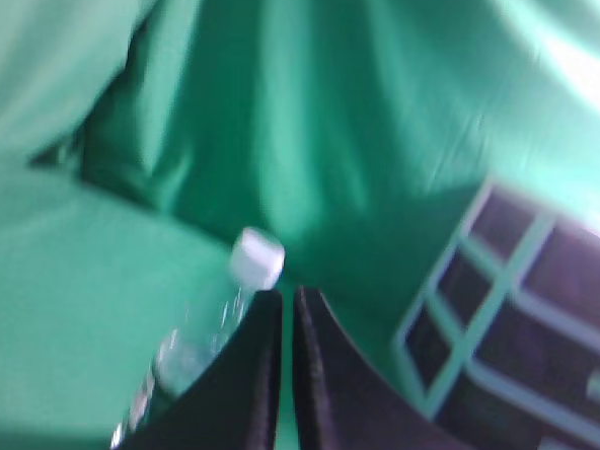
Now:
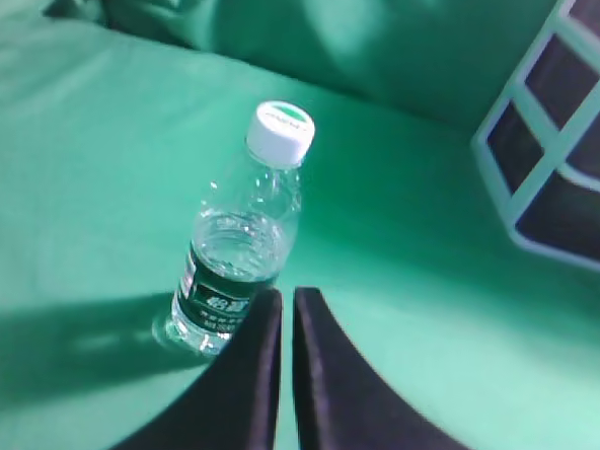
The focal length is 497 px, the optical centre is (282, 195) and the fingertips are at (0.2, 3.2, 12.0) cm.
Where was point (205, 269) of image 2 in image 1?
[162, 390]
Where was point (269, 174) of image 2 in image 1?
[237, 297]
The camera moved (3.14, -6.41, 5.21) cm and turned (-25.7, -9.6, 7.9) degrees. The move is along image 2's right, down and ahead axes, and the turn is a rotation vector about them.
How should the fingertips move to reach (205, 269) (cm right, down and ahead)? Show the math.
Match in image 1: (162, 390)
Lens distortion: small
With the camera's turn undone = (162, 390) rotated by (25.7, 9.6, -7.9) degrees = (264, 164)
Shift in y = 164 - 269 = -105 px
Pixels from centre = 164 - 195 = -31 px
Depth = (focal length * move down - pixels from centre * move ahead) / shift = (497 * (-6.41) - (-31) * 5.21) / (-105) = (-3185.77 - (-161.51)) / (-105) = -3024.26 / (-105) = 28.8 cm
Right of the camera = (x - centre x) * depth / focal length = (205 - 282) * 28.8 / 497 = -4.5 cm
Down from the camera = (y - centre y) * depth / focal length = (269 - 195) * 28.8 / 497 = 4.3 cm
From the fingertips = (right, down, depth) - fingertips = (-4.5, 4.3, 28.8) - (0.2, 3.2, 12.0) = (-4.7, 1.1, 16.8) cm
Between the fingers? no
